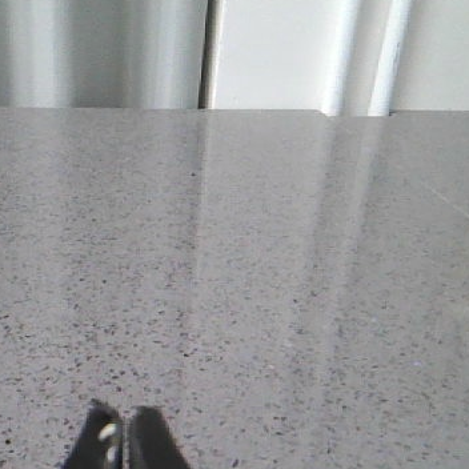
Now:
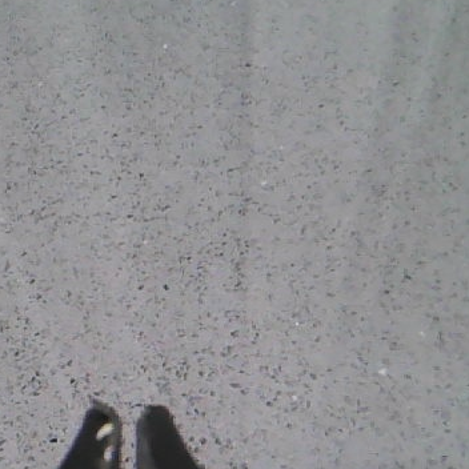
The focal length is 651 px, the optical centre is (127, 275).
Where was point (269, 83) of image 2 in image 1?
[210, 185]
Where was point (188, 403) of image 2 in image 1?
[112, 349]
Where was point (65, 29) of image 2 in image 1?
[45, 142]
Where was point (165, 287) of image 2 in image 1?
[104, 281]
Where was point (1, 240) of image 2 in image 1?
out of view
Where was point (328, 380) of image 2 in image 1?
[240, 346]
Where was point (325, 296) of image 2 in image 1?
[243, 299]
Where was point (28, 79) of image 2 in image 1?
[7, 162]
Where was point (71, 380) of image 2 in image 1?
[5, 326]
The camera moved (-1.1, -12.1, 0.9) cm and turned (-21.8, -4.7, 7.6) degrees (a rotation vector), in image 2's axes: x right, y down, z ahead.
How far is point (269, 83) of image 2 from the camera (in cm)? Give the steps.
Same point in image 1: (210, 185)
Lens distortion: small
With the camera's turn undone = (210, 185) rotated by (21.8, 4.7, -7.6) degrees = (249, -116)
Parallax in y = -116 - 83 = -199 px
Pixels from centre = -116 - 275 = -391 px
Depth = (focal length × move down - pixels from centre × move ahead) / parallax = (651 × (-12.1) - (-391) × 0.9) / (-199) = (-7877.1 - (-351.9)) / (-199) = -7525.2 / (-199) = 37.8 cm
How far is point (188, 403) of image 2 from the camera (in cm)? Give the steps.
Same point in image 1: (112, 349)
Lens distortion: small
With the camera's turn undone = (112, 349) rotated by (21.8, 4.7, -7.6) degrees = (160, 95)
Parallax in y = 95 - 403 = -308 px
Pixels from centre = 95 - 275 = -180 px
Depth = (focal length × move down - pixels from centre × move ahead) / parallax = (651 × (-12.1) - (-180) × 0.9) / (-308) = (-7877.1 - (-162)) / (-308) = -7715.1 / (-308) = 25.0 cm
